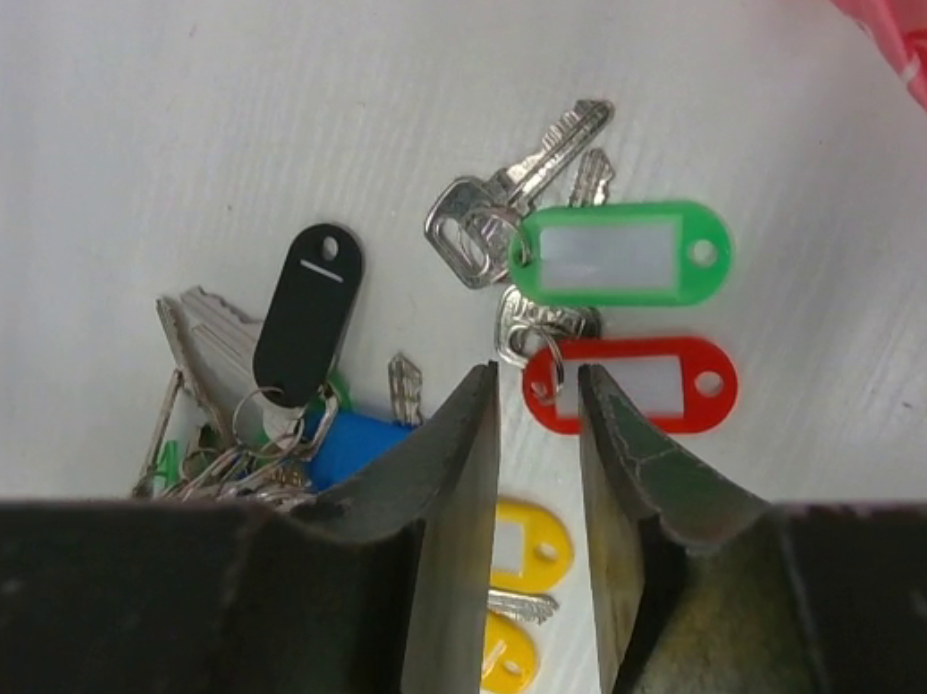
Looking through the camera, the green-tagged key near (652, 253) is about 0.150 m away.
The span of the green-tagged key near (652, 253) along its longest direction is 0.048 m.
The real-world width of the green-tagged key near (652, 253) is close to 0.022 m.
